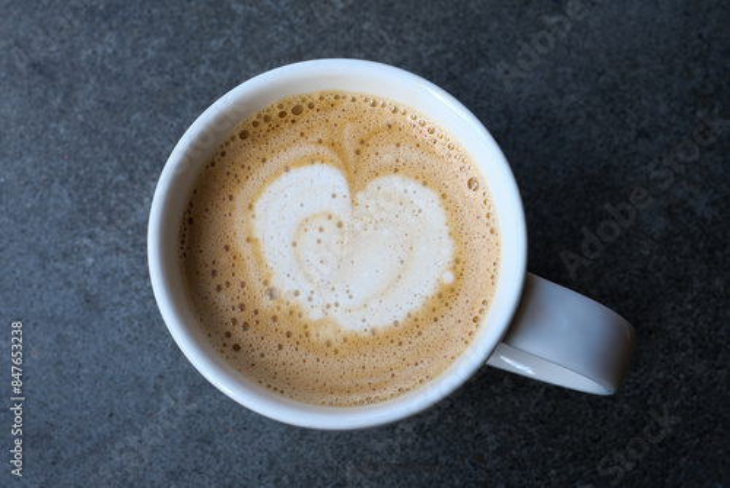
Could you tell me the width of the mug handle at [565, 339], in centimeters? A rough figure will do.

Around 2 centimeters, I'd say.

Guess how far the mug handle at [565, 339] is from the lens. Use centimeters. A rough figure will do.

Roughly 27 centimeters from the viewpoint.

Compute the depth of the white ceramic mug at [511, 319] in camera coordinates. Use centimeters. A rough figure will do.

Around 27 centimeters.

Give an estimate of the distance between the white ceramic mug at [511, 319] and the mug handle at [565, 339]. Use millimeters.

Straight line: 14 millimeters.

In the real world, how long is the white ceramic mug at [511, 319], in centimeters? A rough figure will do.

Looks like 12 centimeters.

